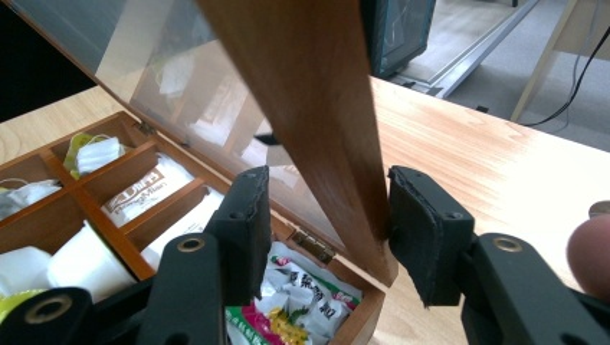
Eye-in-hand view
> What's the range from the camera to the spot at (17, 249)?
Approximately 18.2 cm.
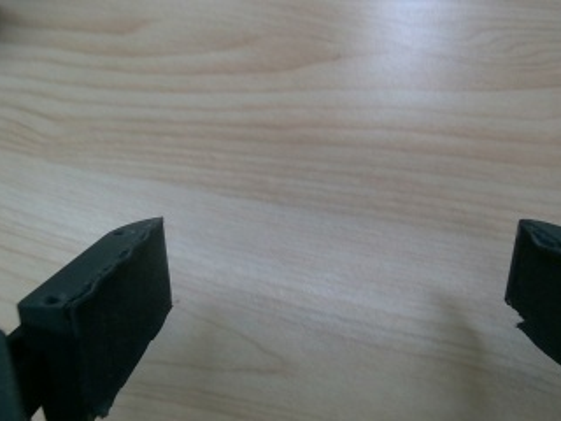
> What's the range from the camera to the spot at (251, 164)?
Approximately 14.1 cm.
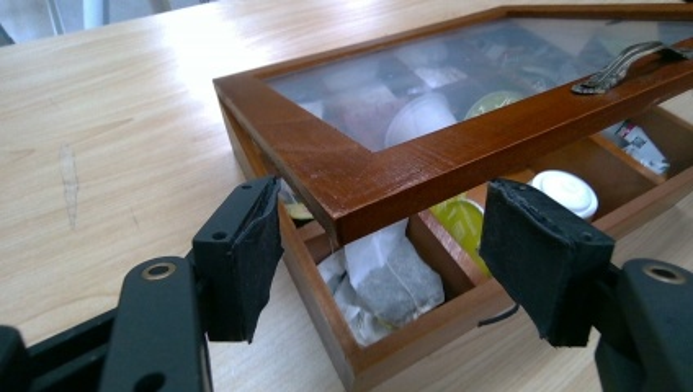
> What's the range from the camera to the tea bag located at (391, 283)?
Approximately 16.4 cm.
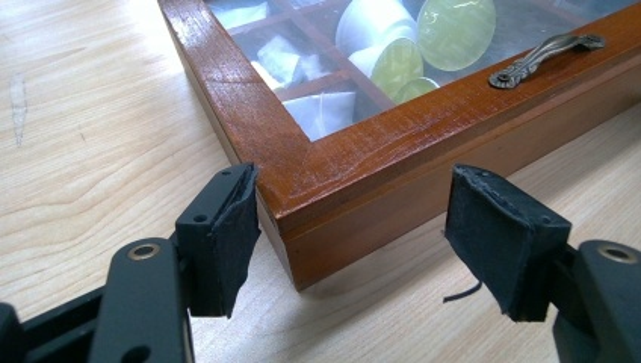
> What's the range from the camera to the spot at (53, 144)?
Approximately 20.4 cm.
